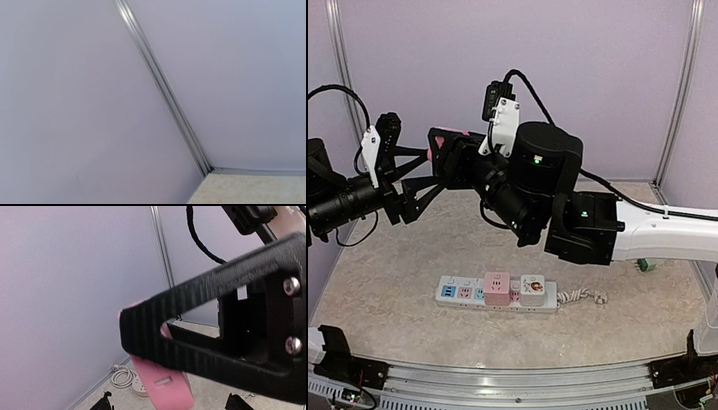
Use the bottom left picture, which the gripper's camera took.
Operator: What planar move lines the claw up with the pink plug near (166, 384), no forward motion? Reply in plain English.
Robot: Shift it 0.1 centimetres left and 2.5 centimetres up.
